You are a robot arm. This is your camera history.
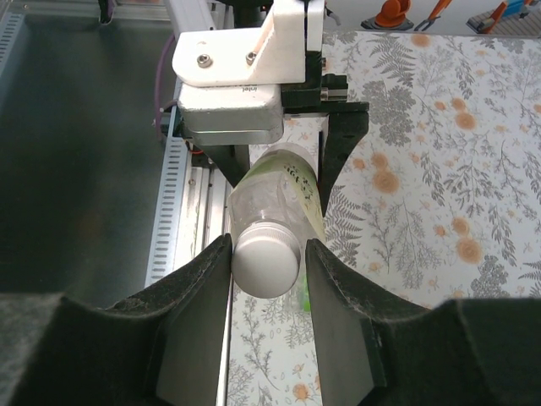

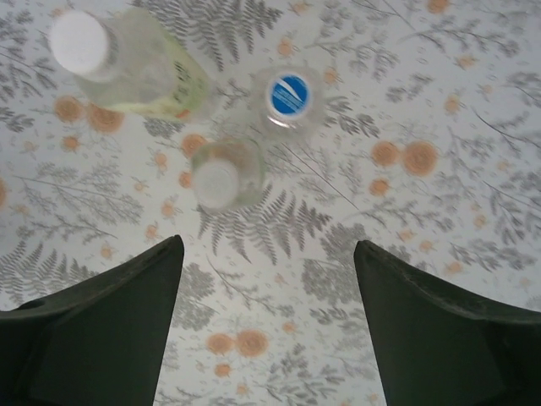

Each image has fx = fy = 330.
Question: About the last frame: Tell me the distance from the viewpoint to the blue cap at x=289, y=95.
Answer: 8.3in

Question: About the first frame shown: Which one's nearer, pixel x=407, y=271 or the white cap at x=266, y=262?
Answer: the white cap at x=266, y=262

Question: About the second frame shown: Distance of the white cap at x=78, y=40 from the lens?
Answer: 6.2in

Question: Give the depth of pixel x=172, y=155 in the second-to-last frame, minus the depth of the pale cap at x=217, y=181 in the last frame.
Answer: 14.1in

